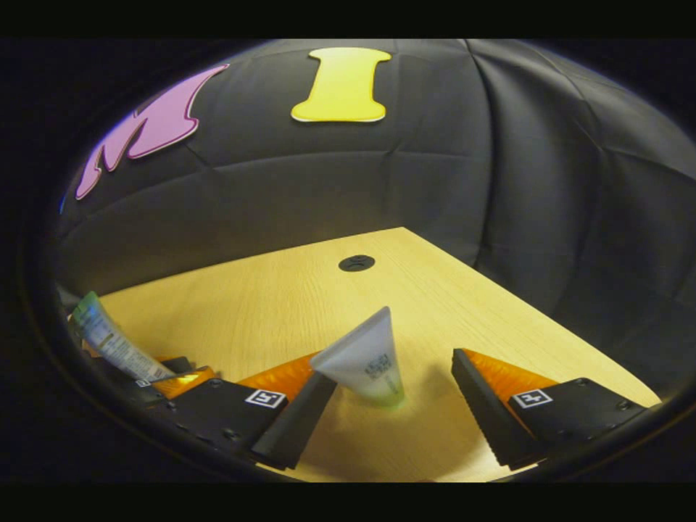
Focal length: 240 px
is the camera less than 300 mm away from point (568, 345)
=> yes
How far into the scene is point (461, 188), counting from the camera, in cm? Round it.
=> It's about 52 cm away.
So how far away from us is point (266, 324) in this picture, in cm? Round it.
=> I'd estimate 26 cm.
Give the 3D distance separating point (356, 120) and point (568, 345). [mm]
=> It's about 499 mm.
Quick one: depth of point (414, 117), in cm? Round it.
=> Around 39 cm.
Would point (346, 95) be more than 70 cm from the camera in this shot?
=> no
